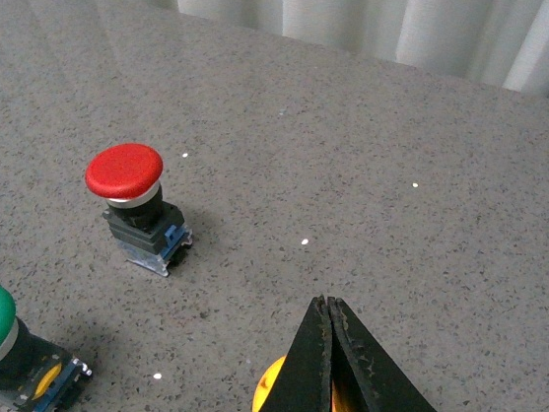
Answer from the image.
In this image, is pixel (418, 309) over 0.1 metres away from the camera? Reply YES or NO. YES
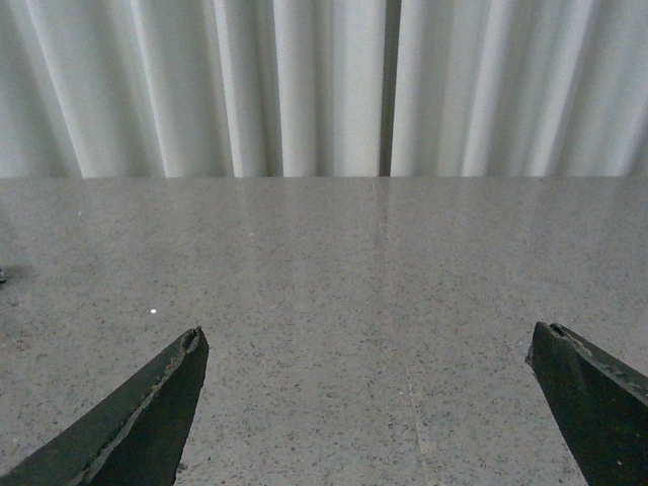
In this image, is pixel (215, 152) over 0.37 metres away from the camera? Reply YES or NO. YES
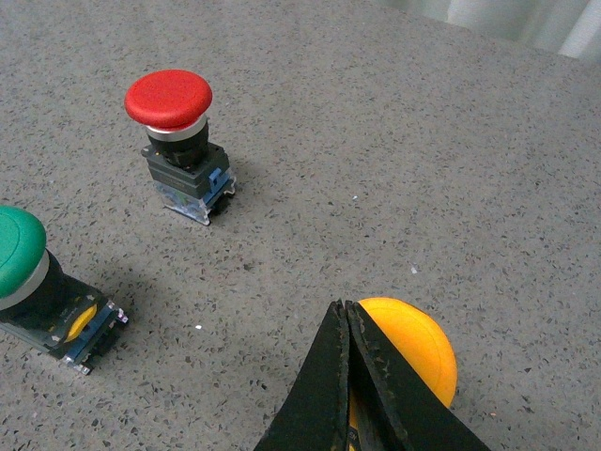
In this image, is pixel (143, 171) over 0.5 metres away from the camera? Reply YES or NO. NO
